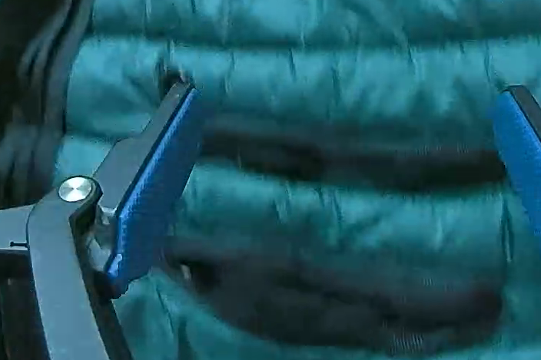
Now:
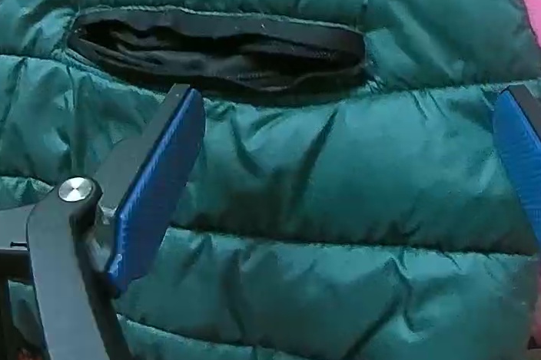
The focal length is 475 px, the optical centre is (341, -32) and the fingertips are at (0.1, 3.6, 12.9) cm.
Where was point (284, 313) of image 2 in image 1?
out of view
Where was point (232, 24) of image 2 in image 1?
[362, 281]
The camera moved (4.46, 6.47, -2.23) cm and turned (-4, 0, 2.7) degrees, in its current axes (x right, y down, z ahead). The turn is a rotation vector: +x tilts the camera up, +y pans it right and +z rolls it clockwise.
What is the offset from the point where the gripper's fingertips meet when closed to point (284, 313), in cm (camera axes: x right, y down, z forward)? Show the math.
Match in image 1: out of view, so can't triangulate
Estimated depth ≈ 10.9 cm
Right of the camera ≈ -1.6 cm
Down from the camera ≈ 9.9 cm
Offset = (right, down, depth) - fingertips = (-1.6, 9.9, 10.9) - (0.1, 3.6, 12.9) = (-1.7, 6.3, -2.0) cm
Between the fingers? no
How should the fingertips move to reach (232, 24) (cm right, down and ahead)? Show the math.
Match in image 1: (362, 281)
Lens distortion: too large to triangulate
Estimated depth ≈ 14.4 cm
Right of the camera = (x - centre x) × depth / focal length = (232 - 341) × 14.4 / 475 = -3.3 cm
Down from the camera = (y - centre y) × depth / focal length = (24 - (-32)) × 14.4 / 475 = 1.7 cm
Offset = (right, down, depth) - fingertips = (-3.3, 1.7, 14.4) - (0.1, 3.6, 12.9) = (-3.4, -1.9, 1.5) cm
Between the fingers? no
